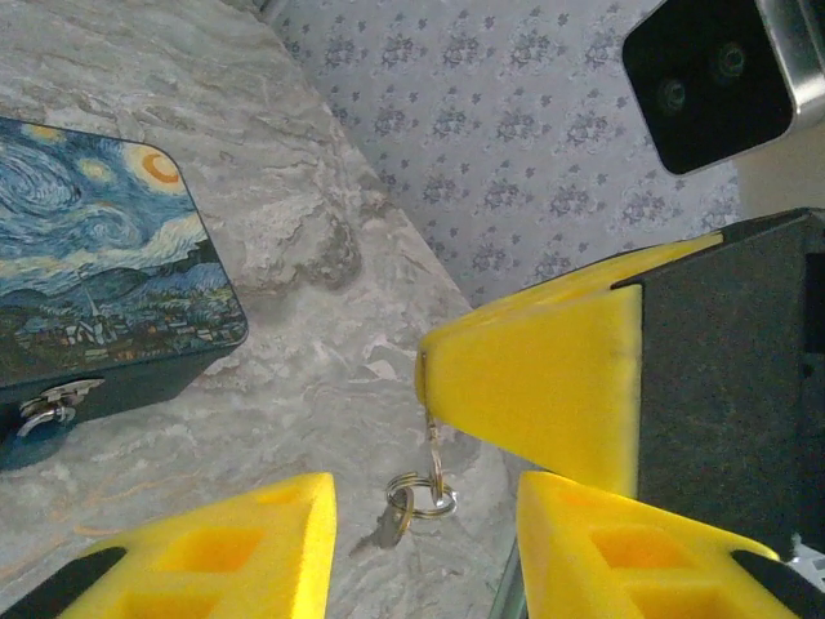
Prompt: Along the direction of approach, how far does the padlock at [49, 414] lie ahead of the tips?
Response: 10 cm from the fingertips.

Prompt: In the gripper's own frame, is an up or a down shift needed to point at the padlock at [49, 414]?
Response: It's down in the gripper's frame.

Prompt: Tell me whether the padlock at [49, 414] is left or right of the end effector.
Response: Left.

